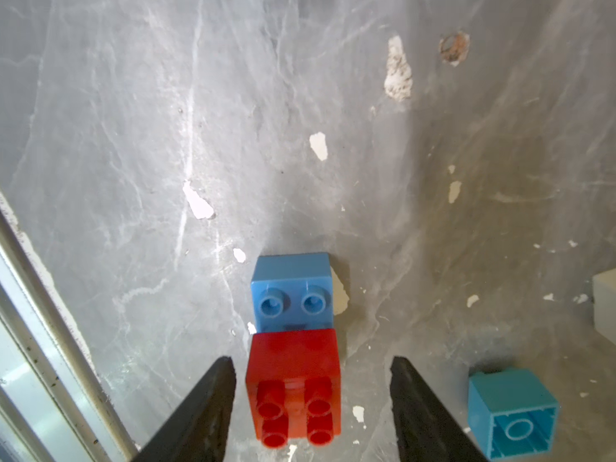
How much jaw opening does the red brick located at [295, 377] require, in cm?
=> 3.2
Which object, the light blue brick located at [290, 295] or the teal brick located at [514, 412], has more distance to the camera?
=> teal brick
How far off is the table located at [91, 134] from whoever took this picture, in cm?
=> 10.7
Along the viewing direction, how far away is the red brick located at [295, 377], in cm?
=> 9.7
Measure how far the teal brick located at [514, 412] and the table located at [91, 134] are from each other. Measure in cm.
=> 21.5
